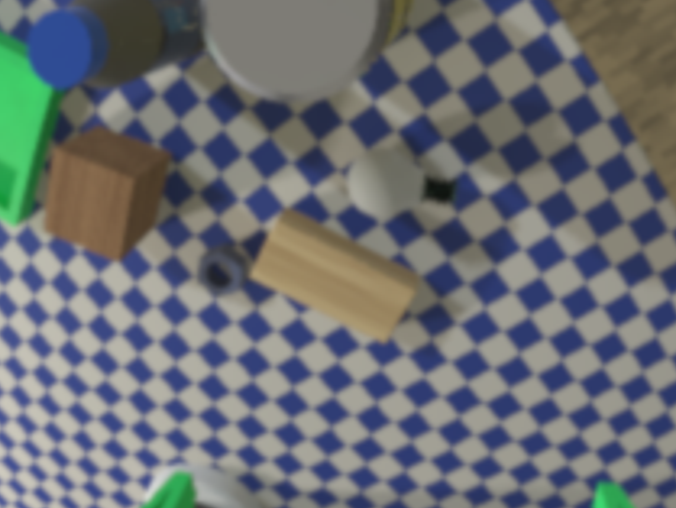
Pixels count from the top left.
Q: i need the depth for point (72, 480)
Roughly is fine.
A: 50 centimetres
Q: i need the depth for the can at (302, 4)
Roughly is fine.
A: 21 centimetres
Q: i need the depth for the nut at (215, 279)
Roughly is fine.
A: 39 centimetres
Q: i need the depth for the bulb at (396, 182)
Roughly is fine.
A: 32 centimetres
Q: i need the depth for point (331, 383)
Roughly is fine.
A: 42 centimetres
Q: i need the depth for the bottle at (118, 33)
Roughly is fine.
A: 25 centimetres
